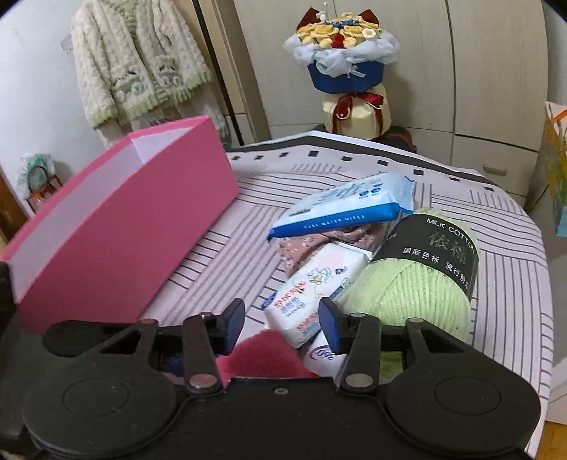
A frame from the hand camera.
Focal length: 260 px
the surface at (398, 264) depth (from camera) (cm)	13.4
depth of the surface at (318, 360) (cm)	16.3
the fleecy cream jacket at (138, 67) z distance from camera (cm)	73.8
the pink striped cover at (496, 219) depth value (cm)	22.1
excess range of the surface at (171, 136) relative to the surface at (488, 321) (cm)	15.8
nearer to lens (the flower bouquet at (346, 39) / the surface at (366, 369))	surface at (366, 369)
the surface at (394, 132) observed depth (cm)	68.7
